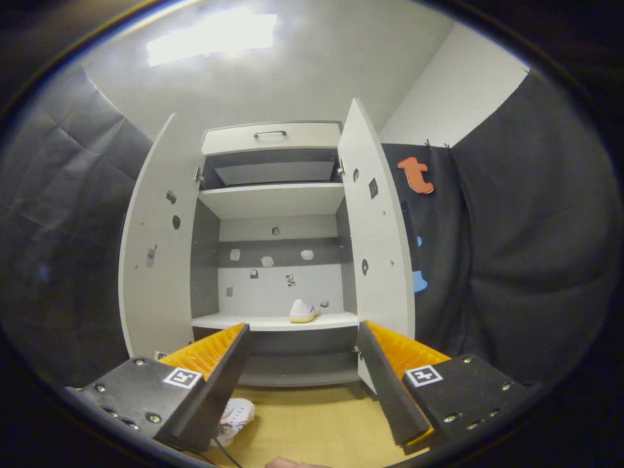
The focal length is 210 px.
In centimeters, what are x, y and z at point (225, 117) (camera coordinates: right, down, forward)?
(-88.8, -139.8, 174.2)

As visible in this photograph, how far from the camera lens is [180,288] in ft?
1.47

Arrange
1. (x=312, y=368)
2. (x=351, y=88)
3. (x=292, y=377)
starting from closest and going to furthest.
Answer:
(x=292, y=377) < (x=312, y=368) < (x=351, y=88)

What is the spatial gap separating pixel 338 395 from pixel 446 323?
766mm

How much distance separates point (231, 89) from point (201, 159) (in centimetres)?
149.7

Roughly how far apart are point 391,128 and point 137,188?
2.44m

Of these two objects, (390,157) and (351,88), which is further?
(351,88)

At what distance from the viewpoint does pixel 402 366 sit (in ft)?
0.26

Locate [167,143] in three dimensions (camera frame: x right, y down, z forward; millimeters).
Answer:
(-350, -255, 374)

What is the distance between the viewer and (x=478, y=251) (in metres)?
0.89

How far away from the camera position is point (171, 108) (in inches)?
53.25

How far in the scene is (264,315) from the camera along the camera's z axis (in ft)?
2.48

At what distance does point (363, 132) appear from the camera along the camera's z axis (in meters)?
0.43

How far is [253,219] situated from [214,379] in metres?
0.83

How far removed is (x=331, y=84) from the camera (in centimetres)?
148.2

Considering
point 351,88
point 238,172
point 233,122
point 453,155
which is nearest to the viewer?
point 238,172

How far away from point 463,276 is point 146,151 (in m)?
2.04

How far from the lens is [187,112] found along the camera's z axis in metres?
1.49

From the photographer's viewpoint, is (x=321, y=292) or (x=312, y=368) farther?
(x=321, y=292)

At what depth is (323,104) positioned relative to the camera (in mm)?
1775

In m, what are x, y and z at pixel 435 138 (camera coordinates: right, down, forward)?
(0.994, -0.869, 1.282)

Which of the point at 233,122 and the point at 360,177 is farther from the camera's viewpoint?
the point at 233,122

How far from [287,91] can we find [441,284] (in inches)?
83.95
